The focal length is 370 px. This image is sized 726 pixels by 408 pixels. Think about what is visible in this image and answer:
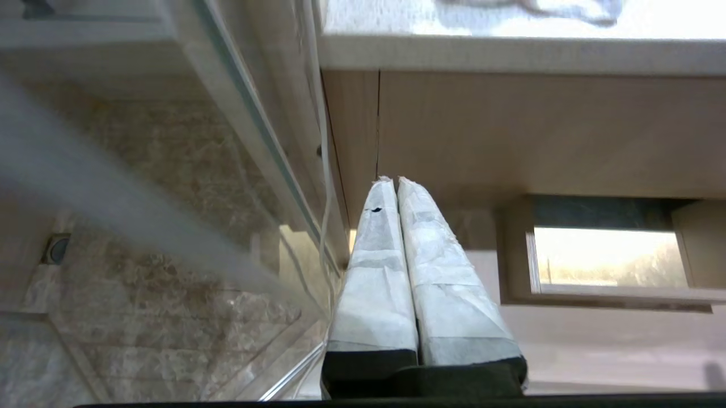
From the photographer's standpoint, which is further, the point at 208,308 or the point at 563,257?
the point at 208,308

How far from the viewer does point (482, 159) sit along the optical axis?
1.723 ft

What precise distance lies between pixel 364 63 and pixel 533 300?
2.224ft

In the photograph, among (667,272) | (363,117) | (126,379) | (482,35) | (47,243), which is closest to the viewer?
(482,35)

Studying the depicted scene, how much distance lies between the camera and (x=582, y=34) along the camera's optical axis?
289 millimetres

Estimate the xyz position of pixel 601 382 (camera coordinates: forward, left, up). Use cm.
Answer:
(74.4, -49.0, -34.2)

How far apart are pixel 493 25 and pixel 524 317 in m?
0.654

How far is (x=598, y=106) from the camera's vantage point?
1.296 ft

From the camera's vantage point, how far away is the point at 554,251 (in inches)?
33.93

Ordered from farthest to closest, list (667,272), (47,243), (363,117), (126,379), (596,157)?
(47,243) → (126,379) → (667,272) → (596,157) → (363,117)

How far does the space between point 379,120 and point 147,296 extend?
0.899 meters

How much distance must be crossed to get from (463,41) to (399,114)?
5.39 inches

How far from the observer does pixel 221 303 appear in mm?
1007

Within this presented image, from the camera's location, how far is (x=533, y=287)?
67.8cm

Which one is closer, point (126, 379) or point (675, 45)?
point (675, 45)

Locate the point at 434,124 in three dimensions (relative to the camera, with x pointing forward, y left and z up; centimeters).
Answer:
(44.2, -8.9, 10.7)

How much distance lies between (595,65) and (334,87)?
9.27 inches

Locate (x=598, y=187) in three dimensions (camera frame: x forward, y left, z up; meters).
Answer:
(0.610, -0.397, 0.044)

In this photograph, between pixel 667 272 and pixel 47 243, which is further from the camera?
pixel 47 243

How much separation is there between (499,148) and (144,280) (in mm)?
986

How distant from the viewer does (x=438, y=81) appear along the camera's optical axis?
36.4 cm

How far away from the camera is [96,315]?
100.2cm

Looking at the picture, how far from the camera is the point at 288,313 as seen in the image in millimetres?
1002
